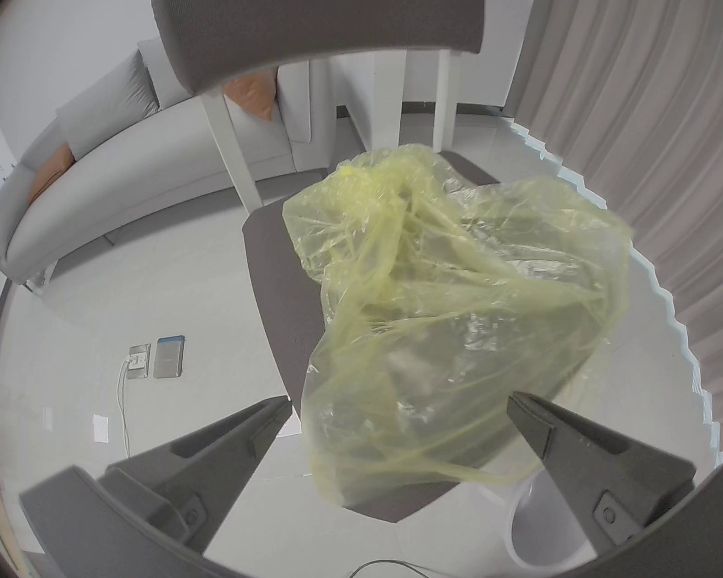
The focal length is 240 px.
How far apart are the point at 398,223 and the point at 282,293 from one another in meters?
0.13

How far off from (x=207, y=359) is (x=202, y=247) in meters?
0.47

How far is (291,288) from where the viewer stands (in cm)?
23.2

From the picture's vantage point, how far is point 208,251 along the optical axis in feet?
2.79

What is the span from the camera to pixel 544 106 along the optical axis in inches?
38.98

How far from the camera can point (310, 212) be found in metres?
0.23

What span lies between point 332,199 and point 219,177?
0.84 m

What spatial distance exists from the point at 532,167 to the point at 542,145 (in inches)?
14.18

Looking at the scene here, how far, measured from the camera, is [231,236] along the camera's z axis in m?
0.88

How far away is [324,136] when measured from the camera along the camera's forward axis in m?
0.75

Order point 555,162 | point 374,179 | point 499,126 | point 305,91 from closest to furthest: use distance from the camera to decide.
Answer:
point 374,179, point 305,91, point 555,162, point 499,126

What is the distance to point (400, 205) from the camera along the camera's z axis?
199 mm

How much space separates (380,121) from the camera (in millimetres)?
810

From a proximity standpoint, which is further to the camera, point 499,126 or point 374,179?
point 499,126

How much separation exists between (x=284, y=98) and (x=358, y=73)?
0.48 metres

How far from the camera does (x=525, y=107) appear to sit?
1.16 m

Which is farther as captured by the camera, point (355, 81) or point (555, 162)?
point (555, 162)

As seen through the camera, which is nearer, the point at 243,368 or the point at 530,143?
the point at 243,368

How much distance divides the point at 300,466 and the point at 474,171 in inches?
28.75

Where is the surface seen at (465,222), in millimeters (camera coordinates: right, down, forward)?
(97, -63, 205)

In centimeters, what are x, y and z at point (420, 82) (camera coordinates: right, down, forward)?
(34.8, -136.1, 120.2)

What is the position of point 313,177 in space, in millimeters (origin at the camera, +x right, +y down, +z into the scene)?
(-227, -504, 1018)

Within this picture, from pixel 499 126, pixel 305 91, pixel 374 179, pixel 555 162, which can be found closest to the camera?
pixel 374 179
